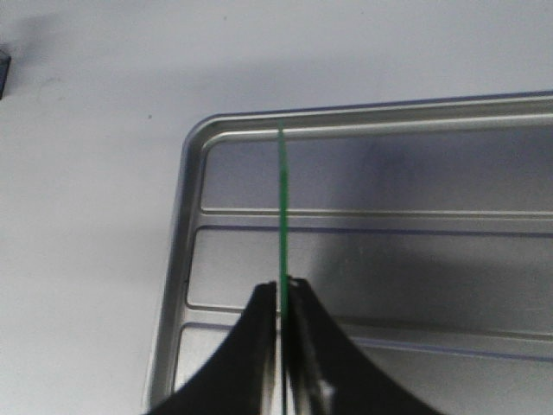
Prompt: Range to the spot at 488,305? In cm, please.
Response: 16.0 cm

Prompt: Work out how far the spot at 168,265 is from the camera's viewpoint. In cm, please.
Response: 19.8 cm

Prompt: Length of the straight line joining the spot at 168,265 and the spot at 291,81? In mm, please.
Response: 109 mm

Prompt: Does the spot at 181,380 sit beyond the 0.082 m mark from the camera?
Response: Yes

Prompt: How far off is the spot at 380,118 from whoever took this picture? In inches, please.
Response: 7.5 in

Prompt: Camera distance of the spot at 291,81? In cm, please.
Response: 21.6 cm

